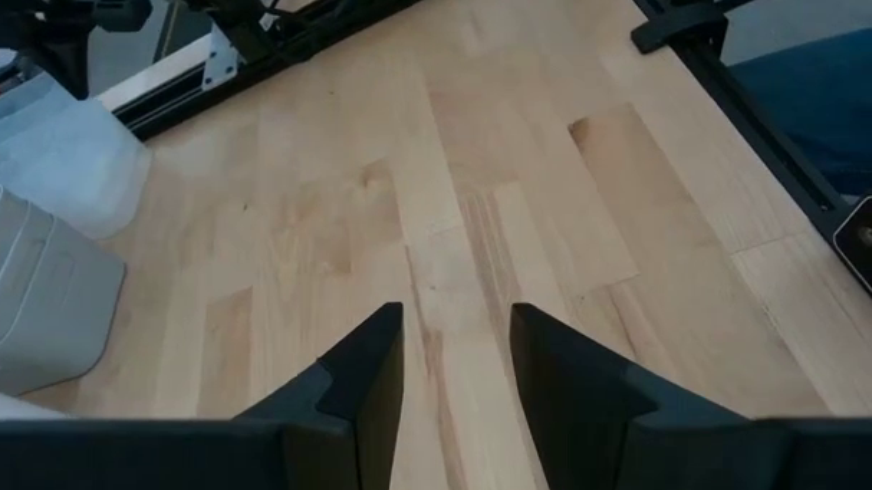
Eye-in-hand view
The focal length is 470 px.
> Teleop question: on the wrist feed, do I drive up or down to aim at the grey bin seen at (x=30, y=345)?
Down
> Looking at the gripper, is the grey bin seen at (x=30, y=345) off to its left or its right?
Left
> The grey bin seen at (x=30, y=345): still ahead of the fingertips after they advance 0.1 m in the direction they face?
Yes
